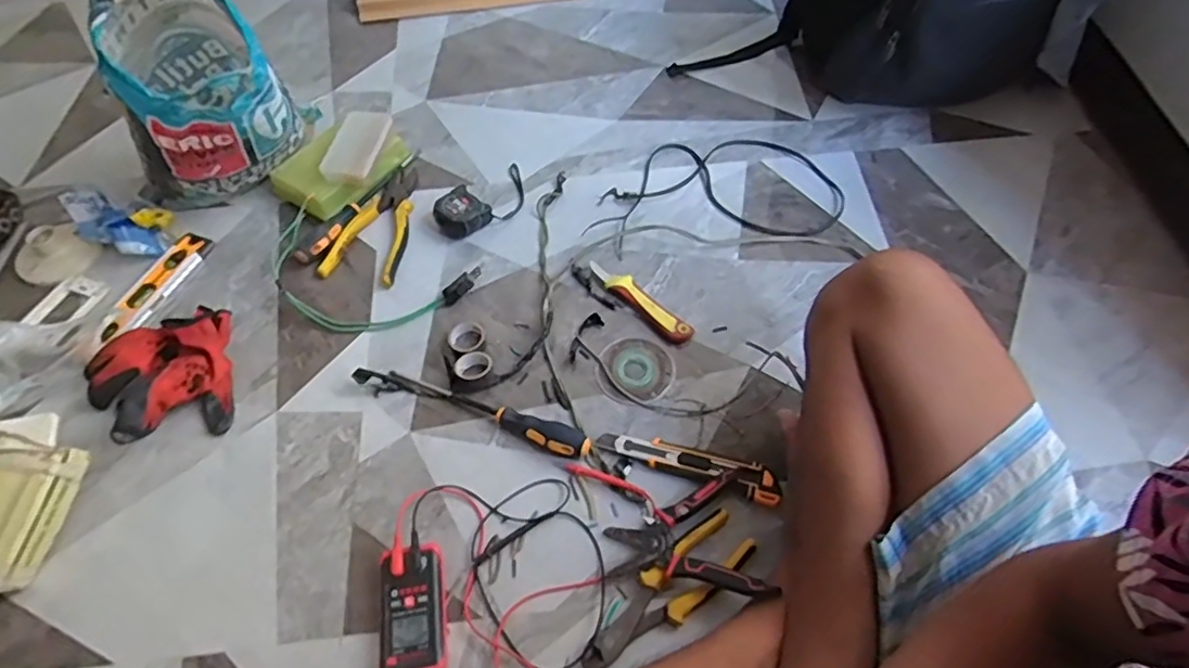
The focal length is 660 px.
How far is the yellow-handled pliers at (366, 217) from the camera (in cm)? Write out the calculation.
Edges: (415, 167), (318, 276)
Physical size across the line of sight ≈ 20.1 cm
Apparent size = √((415 − 318)² + (276 − 167)²) = 146 px
Depth = focal length × physical size / apparent size = 660 × 20.1 / 146 = 90.9 cm
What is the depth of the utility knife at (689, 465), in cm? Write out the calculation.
Edges: (601, 434), (782, 495)
Physical size across the line of sight ≈ 20.6 cm
Apparent size = √((782 − 601)² + (495 − 434)²) = 191 px
Depth = focal length × physical size / apparent size = 660 × 20.6 / 191 = 71.2 cm
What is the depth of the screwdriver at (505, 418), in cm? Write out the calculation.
Edges: (353, 371), (592, 451)
Physical size across the line of sight ≈ 28.5 cm
Apparent size = √((592 − 353)² + (451 − 371)²) = 252 px
Depth = focal length × physical size / apparent size = 660 × 28.5 / 252 = 74.6 cm
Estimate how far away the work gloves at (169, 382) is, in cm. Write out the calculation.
Edges: (84, 374), (232, 374)
Physical size across the line of sight ≈ 17.2 cm
Apparent size = 232 − 84 = 148 px
Depth = focal length × physical size / apparent size = 660 × 17.2 / 148 = 76.7 cm
